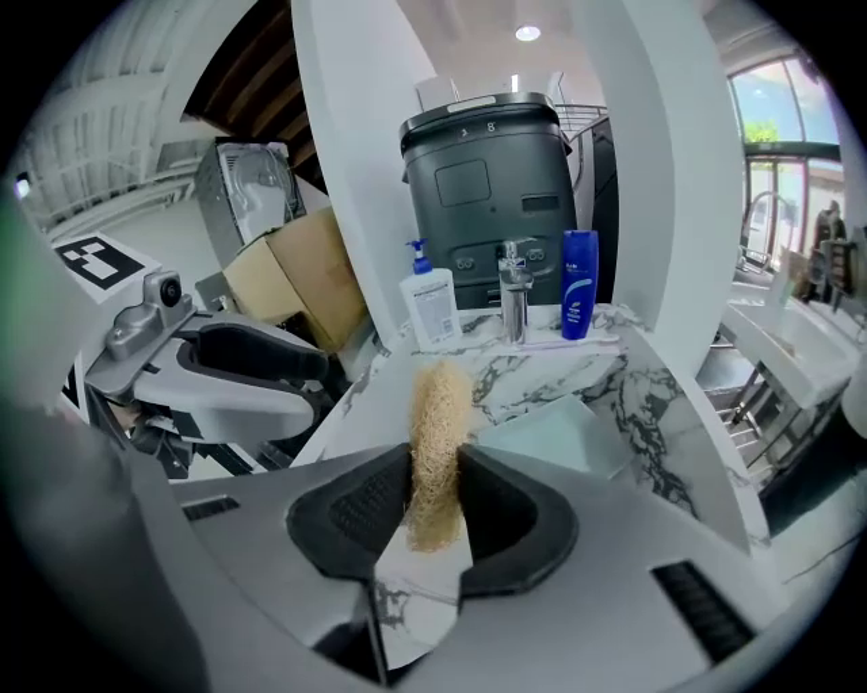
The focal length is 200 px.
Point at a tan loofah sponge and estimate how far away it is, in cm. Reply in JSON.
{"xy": [438, 440], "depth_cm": 9.9}
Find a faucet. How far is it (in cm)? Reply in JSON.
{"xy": [512, 293], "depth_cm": 30.0}
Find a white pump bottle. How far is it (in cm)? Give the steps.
Pixel: (431, 306)
Opposite edges: (419, 240), (437, 349)
Span in pixels = sqrt((437 - 419)**2 + (349 - 240)**2) = 110 px
Actual span ~ 19.4 cm
Depth = focal length * actual span / span in pixels = 200 * 19.4 / 110 = 35.3 cm
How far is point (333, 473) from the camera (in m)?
0.064
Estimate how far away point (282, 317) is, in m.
0.605
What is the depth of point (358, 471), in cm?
6.8
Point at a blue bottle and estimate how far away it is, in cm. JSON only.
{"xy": [580, 283], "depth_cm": 26.3}
